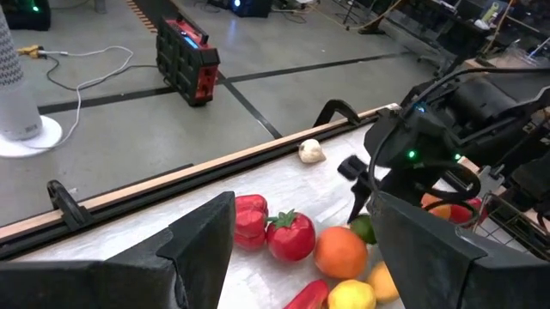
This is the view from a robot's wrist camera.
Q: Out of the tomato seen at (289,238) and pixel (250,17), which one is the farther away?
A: Pixel (250,17).
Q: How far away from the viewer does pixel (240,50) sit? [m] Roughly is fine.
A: 2.9m.
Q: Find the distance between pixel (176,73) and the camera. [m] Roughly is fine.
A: 2.0m.
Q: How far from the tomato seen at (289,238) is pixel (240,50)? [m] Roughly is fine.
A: 2.8m.
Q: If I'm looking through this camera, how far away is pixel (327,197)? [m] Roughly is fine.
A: 0.5m.
